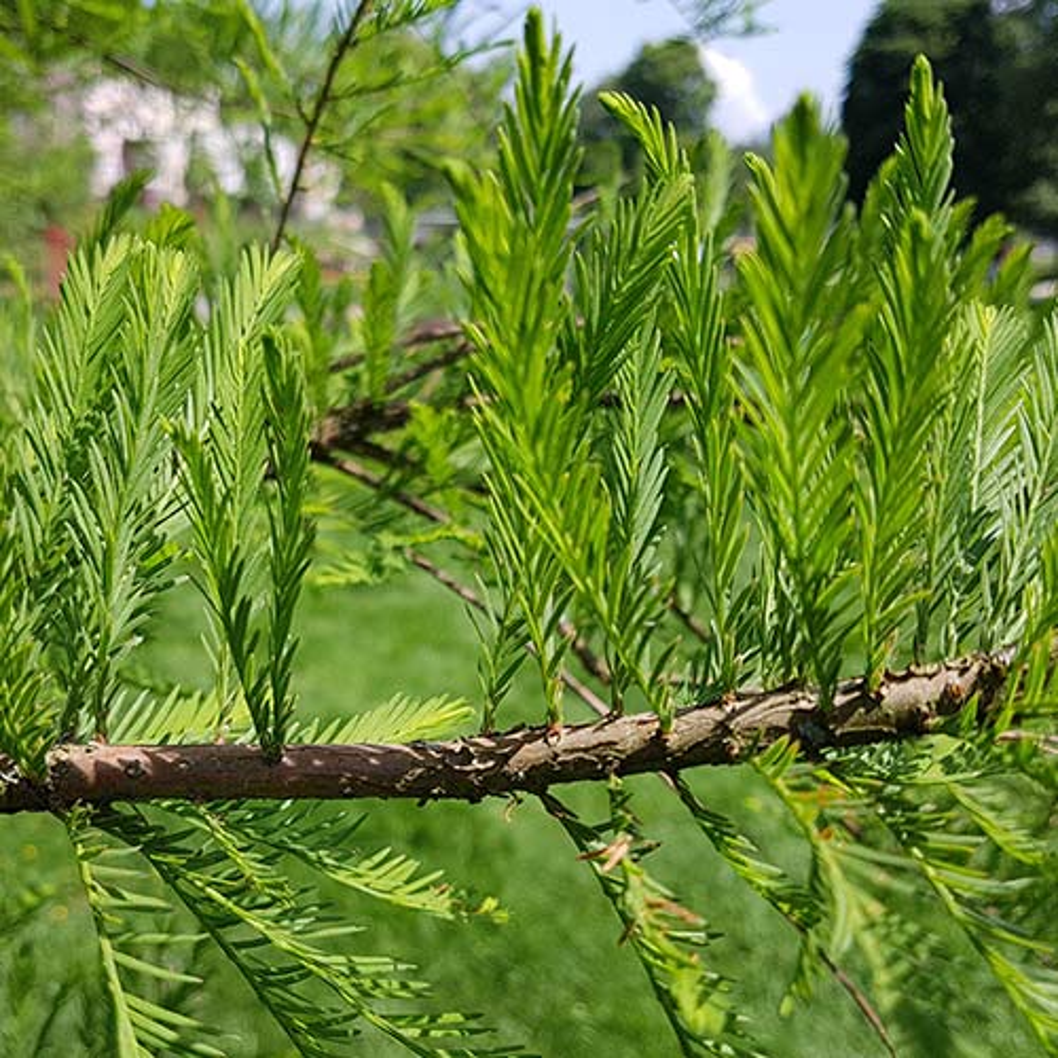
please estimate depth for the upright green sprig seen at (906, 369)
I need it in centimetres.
25.3 centimetres
